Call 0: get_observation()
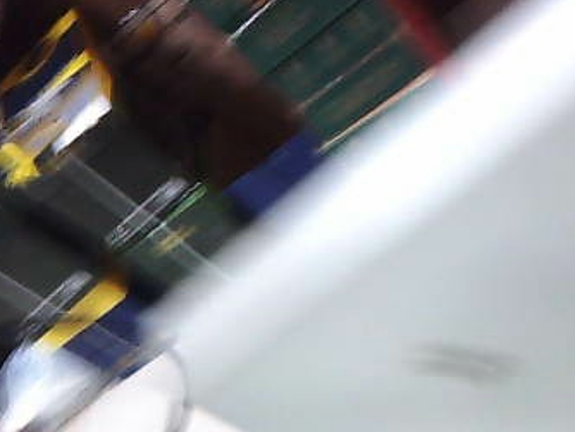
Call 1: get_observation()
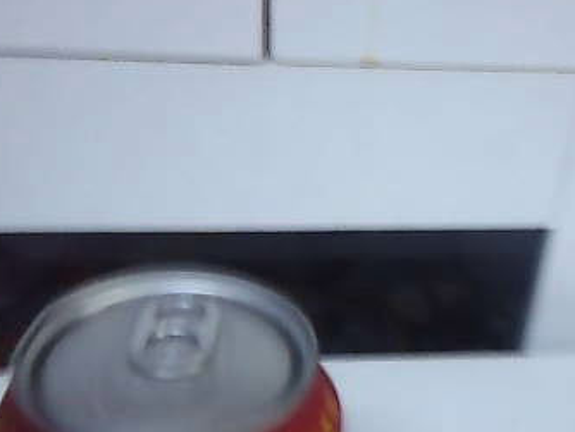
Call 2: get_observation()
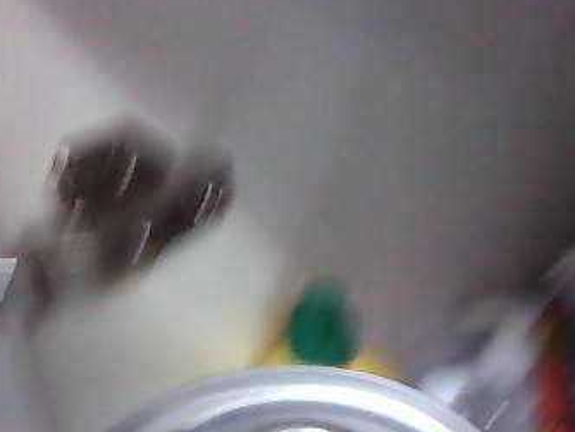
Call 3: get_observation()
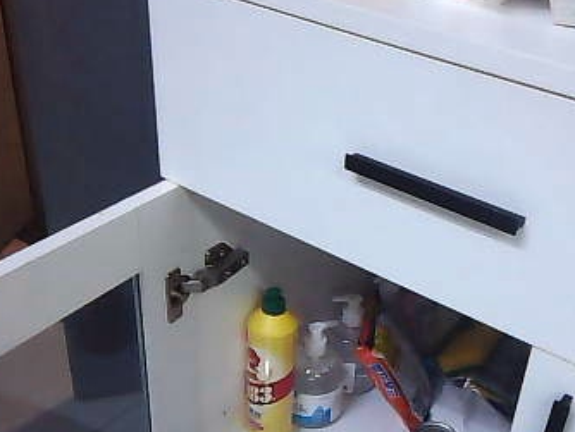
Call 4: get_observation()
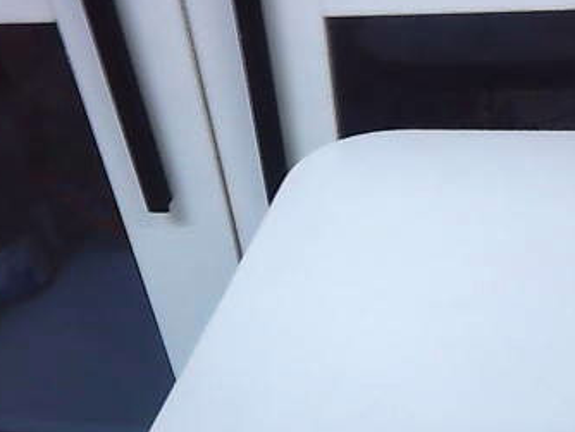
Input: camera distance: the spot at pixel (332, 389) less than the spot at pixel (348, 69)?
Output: Yes
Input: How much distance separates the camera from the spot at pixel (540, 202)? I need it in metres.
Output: 0.295 m
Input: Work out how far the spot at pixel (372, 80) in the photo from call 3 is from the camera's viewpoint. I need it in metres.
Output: 0.579 m
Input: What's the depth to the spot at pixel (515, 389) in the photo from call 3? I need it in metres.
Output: 1.049 m
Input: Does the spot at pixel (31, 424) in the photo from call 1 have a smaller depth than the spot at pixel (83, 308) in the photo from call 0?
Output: Yes
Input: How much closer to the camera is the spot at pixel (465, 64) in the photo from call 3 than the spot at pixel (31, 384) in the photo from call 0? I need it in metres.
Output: 0.494 m
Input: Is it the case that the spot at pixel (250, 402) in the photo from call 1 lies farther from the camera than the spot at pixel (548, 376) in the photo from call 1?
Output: No
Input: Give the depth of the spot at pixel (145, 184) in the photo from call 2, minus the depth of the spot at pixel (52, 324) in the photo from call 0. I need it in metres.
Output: -0.834 m
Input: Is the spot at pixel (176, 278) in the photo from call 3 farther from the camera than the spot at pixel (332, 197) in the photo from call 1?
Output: Yes
